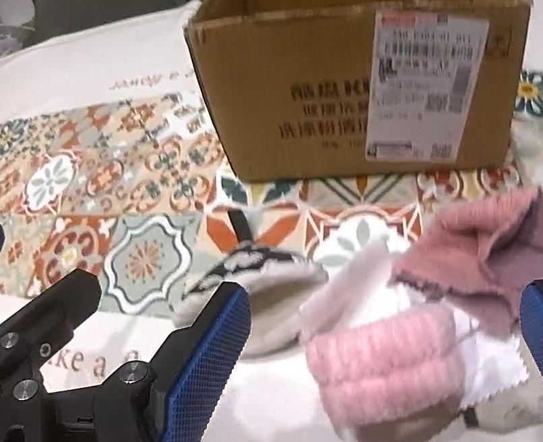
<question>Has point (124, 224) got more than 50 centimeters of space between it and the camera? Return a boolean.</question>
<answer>false</answer>
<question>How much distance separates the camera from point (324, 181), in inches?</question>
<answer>14 inches</answer>
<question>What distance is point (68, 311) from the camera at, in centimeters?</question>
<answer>13 centimeters</answer>
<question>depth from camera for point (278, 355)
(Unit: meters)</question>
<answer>0.26 meters</answer>
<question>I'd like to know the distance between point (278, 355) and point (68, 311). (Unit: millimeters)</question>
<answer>159 millimeters</answer>
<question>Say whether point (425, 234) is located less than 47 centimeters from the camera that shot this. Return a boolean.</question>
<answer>true</answer>
